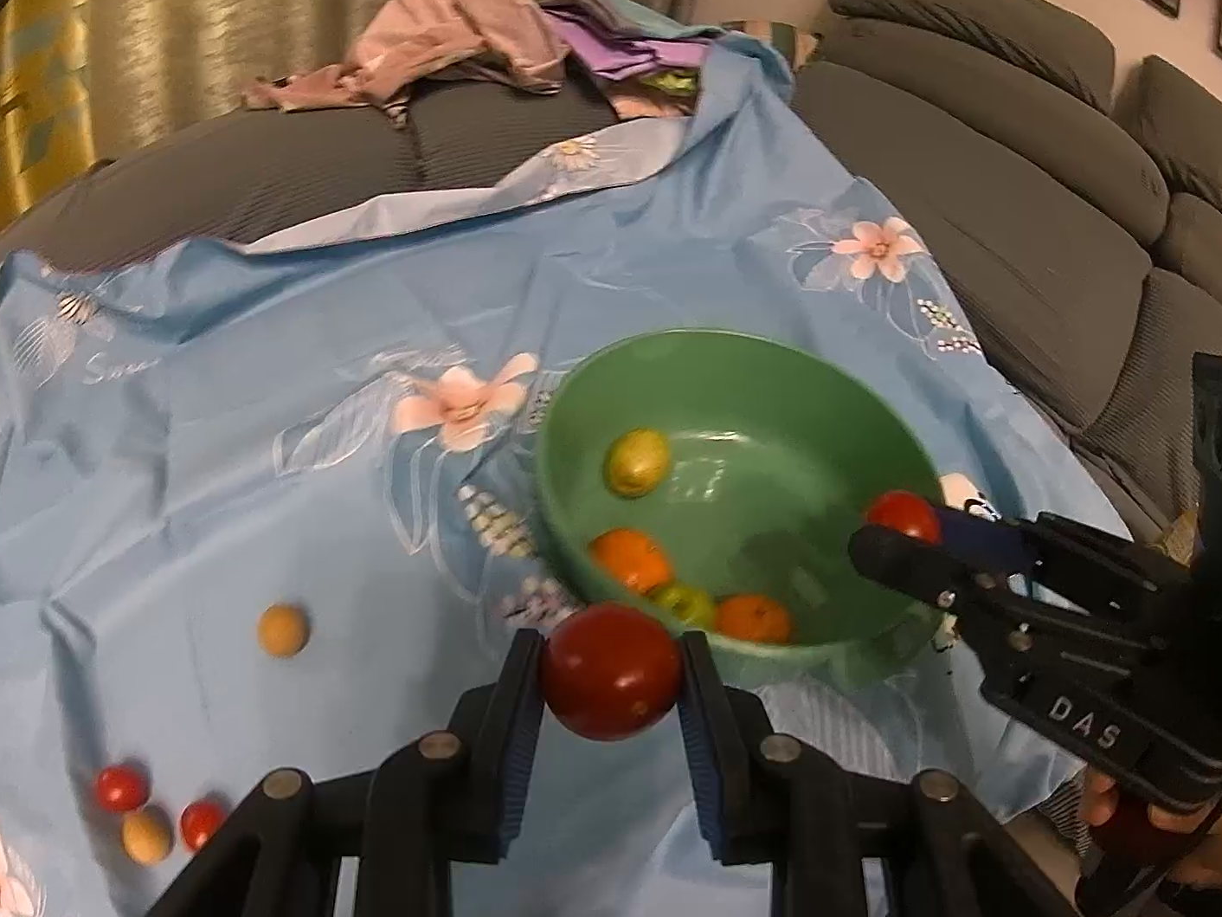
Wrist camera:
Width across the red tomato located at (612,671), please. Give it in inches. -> 1.1 in
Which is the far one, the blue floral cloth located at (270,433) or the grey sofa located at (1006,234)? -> The grey sofa
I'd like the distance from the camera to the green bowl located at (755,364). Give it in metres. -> 0.309 m
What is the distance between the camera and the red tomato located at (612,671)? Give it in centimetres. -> 10.1 cm
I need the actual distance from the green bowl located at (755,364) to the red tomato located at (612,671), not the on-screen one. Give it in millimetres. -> 256 mm
